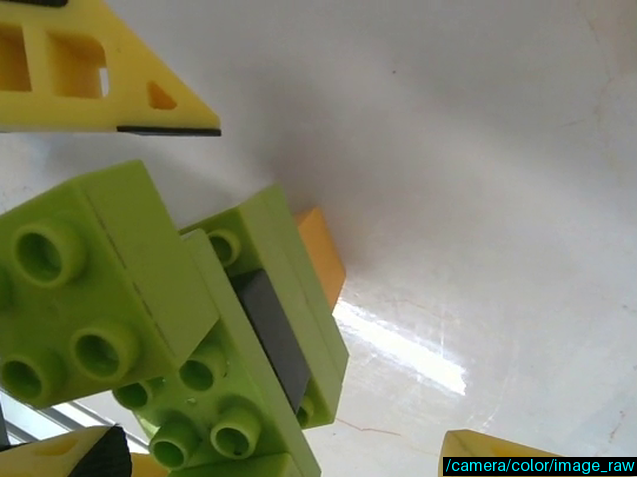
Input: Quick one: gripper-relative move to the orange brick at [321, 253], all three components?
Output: Right by 14 mm / up by 5 mm / forward by 89 mm.
